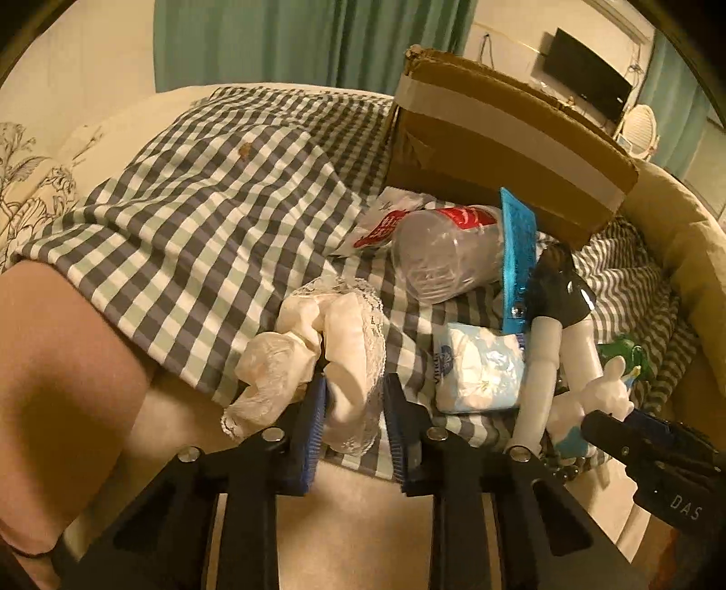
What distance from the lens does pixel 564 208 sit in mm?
226

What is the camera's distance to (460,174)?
226 mm

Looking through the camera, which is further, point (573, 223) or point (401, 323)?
point (573, 223)

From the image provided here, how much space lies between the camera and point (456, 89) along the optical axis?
0.516 feet

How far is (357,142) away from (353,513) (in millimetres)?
366

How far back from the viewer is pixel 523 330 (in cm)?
16.7

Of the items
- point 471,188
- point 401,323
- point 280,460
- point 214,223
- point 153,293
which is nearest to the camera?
point 280,460

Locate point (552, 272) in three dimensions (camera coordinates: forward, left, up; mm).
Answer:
(171, -144, 30)

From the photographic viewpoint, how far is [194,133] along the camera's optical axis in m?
0.195

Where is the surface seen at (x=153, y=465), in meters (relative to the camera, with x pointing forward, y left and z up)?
(0.113, 0.117, -0.087)

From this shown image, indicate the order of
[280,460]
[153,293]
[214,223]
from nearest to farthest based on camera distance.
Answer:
1. [280,460]
2. [153,293]
3. [214,223]

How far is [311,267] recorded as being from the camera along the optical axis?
0.556ft

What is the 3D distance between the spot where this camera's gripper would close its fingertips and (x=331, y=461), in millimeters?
45

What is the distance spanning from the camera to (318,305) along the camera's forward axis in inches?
5.09

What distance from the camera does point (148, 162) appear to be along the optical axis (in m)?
0.142

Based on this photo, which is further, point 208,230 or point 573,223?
point 573,223

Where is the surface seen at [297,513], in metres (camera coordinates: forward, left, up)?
(0.116, 0.031, -0.103)

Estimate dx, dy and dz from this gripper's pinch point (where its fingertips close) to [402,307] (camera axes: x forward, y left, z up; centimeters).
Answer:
(5.0, -3.0, 3.9)

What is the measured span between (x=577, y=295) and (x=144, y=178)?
1.077 feet

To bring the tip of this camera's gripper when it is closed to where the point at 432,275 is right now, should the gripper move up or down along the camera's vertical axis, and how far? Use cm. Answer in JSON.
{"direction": "up", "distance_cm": 5.8}

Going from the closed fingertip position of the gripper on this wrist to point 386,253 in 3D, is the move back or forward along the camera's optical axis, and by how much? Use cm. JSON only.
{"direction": "forward", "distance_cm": 6.6}

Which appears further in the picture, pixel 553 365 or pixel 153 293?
pixel 553 365

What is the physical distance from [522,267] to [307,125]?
324mm

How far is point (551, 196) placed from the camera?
21.8 cm

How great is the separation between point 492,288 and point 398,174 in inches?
5.30

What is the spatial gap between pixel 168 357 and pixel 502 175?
292 millimetres

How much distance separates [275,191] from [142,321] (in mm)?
128
